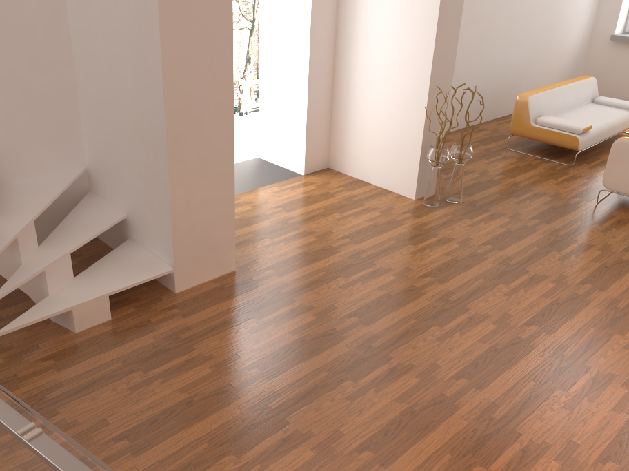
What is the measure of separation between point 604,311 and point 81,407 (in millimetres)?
3269

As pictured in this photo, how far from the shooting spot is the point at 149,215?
13.1 feet

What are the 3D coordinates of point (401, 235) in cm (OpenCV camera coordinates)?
(70, 0, 500)

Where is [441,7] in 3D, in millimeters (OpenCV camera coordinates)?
(1026, -1855, 4990)

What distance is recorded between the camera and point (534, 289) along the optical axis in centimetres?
430

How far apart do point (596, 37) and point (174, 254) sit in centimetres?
863

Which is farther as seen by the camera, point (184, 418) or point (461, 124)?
point (461, 124)

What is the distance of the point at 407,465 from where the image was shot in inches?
110

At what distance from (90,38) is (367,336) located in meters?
2.57

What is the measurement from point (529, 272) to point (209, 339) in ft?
7.92

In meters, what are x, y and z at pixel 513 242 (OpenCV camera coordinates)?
(1.61, 0.06, 4.97)

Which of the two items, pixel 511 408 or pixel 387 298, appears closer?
pixel 511 408

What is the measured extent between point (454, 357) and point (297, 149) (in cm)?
320

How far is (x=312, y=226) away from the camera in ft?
16.6

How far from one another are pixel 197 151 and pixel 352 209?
2.00 meters

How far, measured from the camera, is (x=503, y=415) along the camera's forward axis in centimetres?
312

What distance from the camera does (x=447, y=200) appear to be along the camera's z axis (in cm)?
570

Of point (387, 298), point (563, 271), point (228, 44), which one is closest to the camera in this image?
point (228, 44)

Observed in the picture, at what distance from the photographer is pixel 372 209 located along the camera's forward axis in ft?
17.9

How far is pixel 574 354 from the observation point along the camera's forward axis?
362 cm

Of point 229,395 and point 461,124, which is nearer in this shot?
point 229,395

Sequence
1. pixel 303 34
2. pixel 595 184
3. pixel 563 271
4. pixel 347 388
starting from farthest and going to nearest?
pixel 595 184, pixel 303 34, pixel 563 271, pixel 347 388

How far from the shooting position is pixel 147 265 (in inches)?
156
